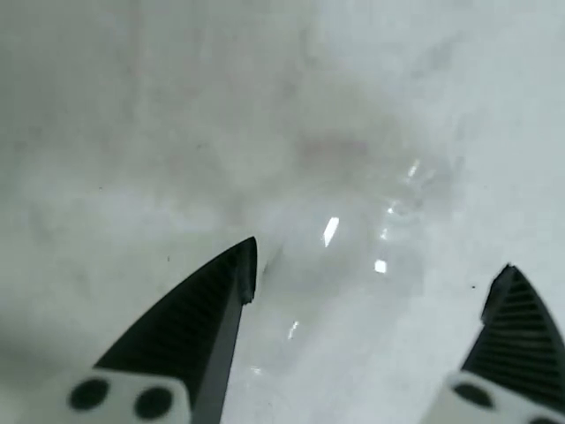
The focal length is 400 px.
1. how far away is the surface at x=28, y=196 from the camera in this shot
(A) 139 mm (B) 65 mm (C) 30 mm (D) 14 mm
A
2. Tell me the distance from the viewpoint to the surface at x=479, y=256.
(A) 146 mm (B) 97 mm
A
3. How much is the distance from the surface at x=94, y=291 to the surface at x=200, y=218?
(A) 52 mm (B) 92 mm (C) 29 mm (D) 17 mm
A
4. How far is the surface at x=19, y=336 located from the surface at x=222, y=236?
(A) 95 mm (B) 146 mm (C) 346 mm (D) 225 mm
A
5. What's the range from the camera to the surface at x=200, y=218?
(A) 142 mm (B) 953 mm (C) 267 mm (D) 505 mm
A
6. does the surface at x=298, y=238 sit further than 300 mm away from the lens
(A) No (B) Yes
A
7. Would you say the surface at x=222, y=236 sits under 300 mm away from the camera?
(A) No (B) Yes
B
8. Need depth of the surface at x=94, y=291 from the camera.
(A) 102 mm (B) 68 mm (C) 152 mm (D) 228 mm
C
